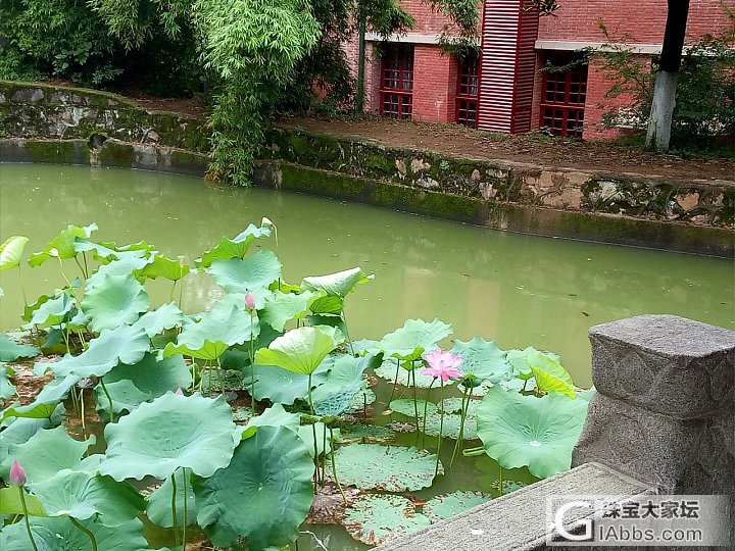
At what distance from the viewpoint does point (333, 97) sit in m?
14.2

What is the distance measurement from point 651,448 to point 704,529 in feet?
0.85

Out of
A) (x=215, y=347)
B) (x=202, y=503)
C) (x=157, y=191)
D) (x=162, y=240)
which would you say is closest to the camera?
(x=202, y=503)

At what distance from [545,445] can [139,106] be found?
10.6 m

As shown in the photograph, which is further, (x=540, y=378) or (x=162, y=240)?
(x=162, y=240)

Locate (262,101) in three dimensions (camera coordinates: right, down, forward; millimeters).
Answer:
(-1376, -2289, 11453)

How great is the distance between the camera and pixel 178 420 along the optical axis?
2.86 m

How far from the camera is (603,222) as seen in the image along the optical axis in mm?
8875

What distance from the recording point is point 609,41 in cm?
1376

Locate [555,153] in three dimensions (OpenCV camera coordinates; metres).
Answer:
(2.26, -1.46, 10.45)

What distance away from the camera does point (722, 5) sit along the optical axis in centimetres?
1301

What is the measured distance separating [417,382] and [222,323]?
1.23 m

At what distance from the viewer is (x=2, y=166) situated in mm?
12359

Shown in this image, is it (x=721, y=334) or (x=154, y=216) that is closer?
(x=721, y=334)

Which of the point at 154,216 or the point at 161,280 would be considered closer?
the point at 161,280

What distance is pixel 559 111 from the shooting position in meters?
15.5

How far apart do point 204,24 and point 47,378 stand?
22.5 feet

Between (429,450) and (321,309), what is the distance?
1.06m

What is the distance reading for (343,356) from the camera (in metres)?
4.25

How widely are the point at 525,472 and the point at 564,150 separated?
7.48 meters

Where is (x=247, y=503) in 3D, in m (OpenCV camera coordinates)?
(-0.41, 0.77, 2.95)

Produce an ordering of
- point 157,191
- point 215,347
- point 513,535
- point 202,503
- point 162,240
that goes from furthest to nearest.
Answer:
point 157,191, point 162,240, point 215,347, point 202,503, point 513,535

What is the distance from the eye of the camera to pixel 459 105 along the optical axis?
16.5 metres
